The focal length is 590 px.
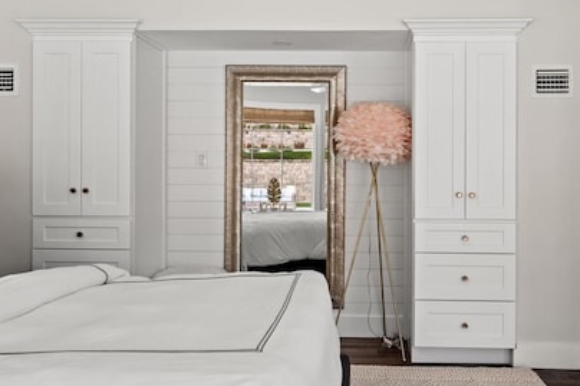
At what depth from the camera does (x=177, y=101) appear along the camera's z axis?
442 cm

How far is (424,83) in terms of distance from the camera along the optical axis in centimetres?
364

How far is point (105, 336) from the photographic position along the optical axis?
1736mm

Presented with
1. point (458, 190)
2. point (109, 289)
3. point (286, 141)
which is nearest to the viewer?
point (109, 289)

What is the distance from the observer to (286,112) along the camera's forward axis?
435 centimetres

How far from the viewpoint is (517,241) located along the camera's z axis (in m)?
3.68

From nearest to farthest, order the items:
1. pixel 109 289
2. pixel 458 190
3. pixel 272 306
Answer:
pixel 272 306
pixel 109 289
pixel 458 190

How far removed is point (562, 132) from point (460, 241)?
955 millimetres

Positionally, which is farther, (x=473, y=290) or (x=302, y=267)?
(x=302, y=267)

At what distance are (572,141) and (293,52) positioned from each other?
2.03m

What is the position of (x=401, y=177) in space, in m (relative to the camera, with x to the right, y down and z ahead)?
(0.81, -0.11, 4.22)

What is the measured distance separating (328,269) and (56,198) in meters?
1.90

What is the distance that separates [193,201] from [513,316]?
2378 mm

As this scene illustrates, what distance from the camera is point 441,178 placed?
366cm

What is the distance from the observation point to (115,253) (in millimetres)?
3898

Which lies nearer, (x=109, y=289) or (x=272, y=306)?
(x=272, y=306)

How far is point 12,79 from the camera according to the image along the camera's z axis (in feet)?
13.2

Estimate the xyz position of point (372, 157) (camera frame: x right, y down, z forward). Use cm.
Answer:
(55, -24, 384)

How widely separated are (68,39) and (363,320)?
2770 mm

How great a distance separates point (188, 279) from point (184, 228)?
6.14 ft

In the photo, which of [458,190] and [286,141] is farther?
[286,141]

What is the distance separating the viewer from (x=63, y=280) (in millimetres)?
2324

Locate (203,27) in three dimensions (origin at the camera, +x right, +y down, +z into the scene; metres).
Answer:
(-0.55, -1.06, 3.83)
